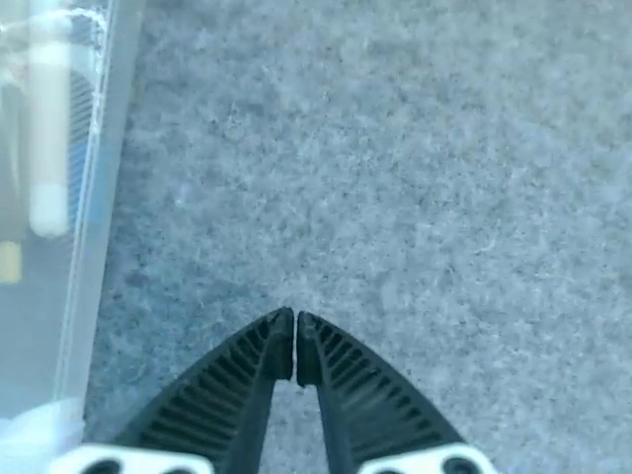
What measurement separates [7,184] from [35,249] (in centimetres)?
2.3

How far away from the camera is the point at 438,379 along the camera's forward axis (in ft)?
0.50

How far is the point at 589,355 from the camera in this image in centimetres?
16.2

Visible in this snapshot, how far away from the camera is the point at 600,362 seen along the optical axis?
0.16 metres

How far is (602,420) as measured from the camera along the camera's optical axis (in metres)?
0.16

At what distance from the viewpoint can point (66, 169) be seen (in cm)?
14.7

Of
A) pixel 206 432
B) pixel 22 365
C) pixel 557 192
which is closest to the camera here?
pixel 206 432

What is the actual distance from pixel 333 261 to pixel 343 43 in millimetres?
86

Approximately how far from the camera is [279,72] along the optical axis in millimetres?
166

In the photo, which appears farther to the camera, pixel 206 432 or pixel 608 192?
pixel 608 192

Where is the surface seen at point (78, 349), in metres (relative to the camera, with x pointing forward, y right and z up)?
(0.138, -0.077, -0.034)

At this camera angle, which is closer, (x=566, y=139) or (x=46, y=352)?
(x=46, y=352)

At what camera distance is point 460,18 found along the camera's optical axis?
0.611ft

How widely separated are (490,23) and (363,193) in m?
0.10

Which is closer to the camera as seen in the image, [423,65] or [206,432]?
[206,432]

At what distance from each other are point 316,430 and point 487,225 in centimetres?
9.5

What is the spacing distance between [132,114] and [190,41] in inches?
1.35

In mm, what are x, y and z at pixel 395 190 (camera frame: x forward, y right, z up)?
(165, 25, 18)

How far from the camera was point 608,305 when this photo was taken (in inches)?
6.63

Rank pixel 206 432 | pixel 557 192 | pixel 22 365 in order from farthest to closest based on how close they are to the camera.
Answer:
pixel 557 192
pixel 22 365
pixel 206 432

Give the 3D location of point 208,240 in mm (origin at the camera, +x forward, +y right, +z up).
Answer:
(151, -41, -1)

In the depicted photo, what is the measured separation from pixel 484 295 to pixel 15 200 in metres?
0.16

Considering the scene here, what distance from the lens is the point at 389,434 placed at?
0.08m
